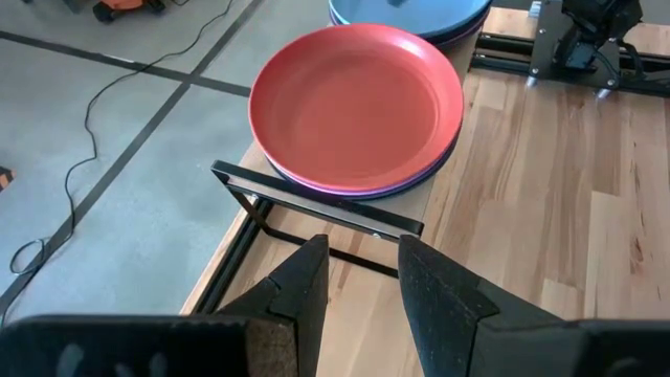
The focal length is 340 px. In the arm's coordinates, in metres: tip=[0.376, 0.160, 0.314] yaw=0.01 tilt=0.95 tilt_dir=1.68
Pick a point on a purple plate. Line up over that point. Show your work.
Purple plate: at (366, 194)
Spot straight below the gripper: (388, 370)
Gap right in the image ≈ -0.005 m
Gap up in the image ≈ 0.112 m
Image right, in the arm's axes = (cos(yaw), sin(yaw)) = (cos(0.01), sin(0.01)) = (1.000, 0.010)
Image up, in the arm's axes = (-sin(yaw), cos(yaw)) = (-0.010, 1.000)
Move = gap right × image right + gap up × image up = -0.005 × (1.000, 0.010) + 0.112 × (-0.010, 1.000) = (-0.006, 0.112) m
New position = tip + move = (0.376, 0.160) + (-0.006, 0.112) = (0.370, 0.272) m
Length of the move = √((-0.006)² + 0.112²) = 0.112 m
Lined up before moving (within 0.02 m)? 0.112 ≥ 0.02, so no
